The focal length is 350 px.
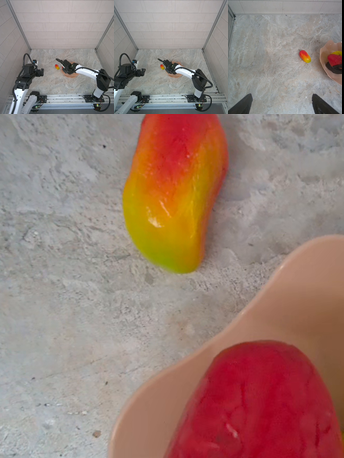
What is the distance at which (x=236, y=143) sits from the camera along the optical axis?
21.0cm

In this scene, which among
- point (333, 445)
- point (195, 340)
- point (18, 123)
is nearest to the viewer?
point (333, 445)

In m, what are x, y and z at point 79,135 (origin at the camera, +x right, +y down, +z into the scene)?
(-0.046, -0.076, 0.218)

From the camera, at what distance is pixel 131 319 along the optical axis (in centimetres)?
20.3

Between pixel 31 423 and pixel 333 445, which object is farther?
pixel 31 423

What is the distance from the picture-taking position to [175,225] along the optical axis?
0.575 ft

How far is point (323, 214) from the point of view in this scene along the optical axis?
0.200 meters

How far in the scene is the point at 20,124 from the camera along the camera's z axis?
221 millimetres

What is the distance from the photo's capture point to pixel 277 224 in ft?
0.664

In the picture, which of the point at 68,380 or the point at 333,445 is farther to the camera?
the point at 68,380

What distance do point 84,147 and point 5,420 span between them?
13.9cm

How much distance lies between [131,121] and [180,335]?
11.6cm

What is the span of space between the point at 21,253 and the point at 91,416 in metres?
0.087

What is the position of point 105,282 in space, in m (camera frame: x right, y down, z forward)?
(-0.032, -0.001, 0.206)

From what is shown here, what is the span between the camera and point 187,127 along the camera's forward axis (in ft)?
0.572

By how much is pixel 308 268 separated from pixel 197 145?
0.077 meters

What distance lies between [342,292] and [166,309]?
3.76 inches

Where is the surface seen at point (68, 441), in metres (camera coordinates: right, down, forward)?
(-0.050, 0.075, 0.198)

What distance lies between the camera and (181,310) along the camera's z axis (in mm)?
201

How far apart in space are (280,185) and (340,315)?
0.086 m

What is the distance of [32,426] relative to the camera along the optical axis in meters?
0.201

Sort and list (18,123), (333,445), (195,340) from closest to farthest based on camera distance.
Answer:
(333,445)
(195,340)
(18,123)
